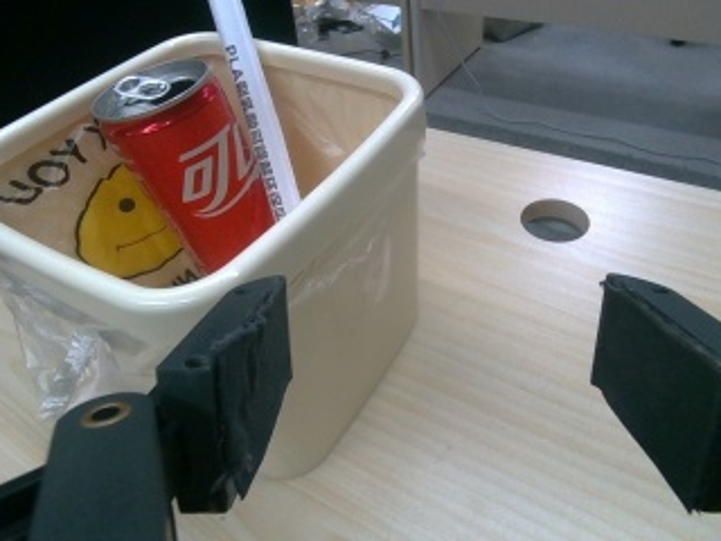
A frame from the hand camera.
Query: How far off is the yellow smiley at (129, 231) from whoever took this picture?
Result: 28.2 centimetres
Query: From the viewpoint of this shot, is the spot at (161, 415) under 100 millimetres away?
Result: yep
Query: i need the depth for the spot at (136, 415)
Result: 6.5 centimetres
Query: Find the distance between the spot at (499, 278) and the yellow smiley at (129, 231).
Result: 22.6 centimetres
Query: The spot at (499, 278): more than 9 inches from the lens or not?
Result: yep
